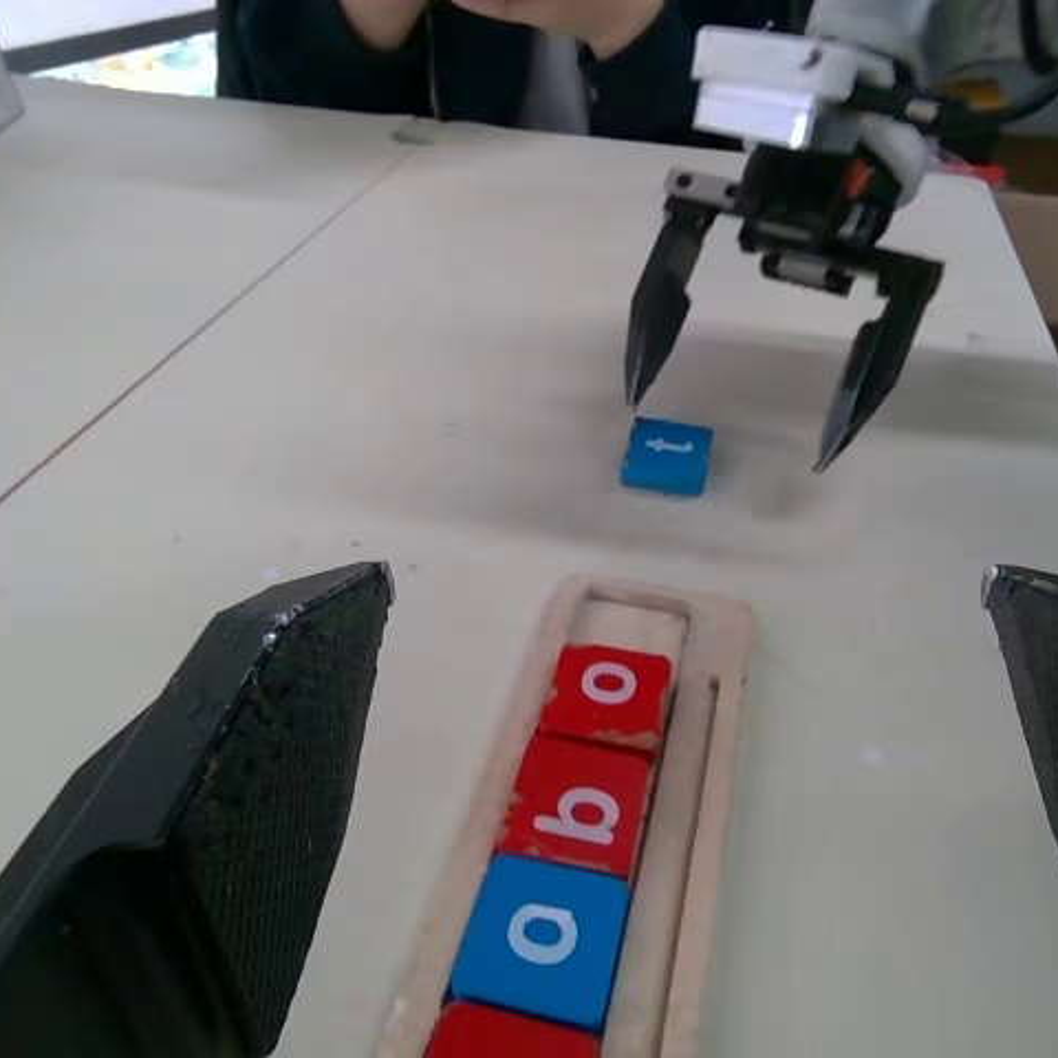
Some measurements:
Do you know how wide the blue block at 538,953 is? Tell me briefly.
To grasp the blue block at 538,953, the gripper must open about 3.0 cm.

